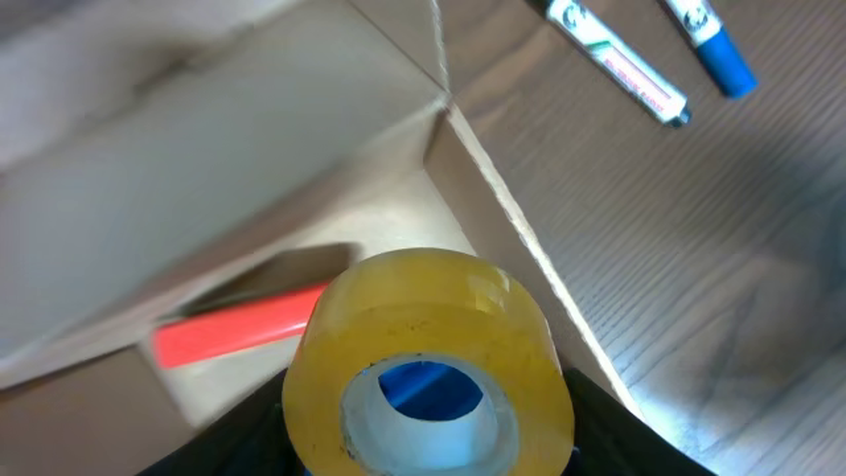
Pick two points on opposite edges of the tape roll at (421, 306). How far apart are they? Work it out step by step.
Actual size ≈ 4.4 cm
Edge pixels: (292, 362), (557, 362)
Apparent size = 557 - 292 = 265 px
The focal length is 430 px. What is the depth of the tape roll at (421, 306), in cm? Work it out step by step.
Distance = focal length × actual size / apparent size = 430 × 4.4 / 265 = 7.1 cm
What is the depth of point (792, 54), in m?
0.258
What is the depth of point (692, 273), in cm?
25.2
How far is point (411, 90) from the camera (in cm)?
14.5
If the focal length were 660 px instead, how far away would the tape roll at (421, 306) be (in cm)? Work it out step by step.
Distance = focal length × actual size / apparent size = 660 × 4.4 / 265 = 11.0 cm
